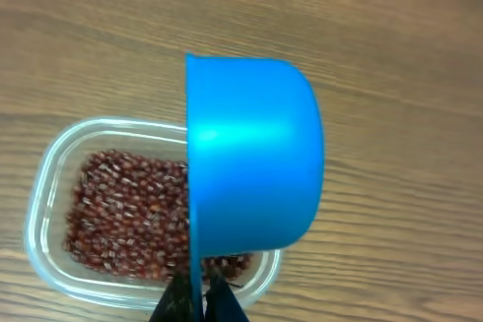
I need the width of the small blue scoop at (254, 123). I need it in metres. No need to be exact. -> about 0.04 m
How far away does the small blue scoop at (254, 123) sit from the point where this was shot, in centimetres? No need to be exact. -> about 10 cm
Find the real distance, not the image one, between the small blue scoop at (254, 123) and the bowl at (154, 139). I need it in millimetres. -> about 133 mm
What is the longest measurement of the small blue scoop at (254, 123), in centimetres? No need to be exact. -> about 7 cm
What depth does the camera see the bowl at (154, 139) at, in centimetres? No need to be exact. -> about 22 cm
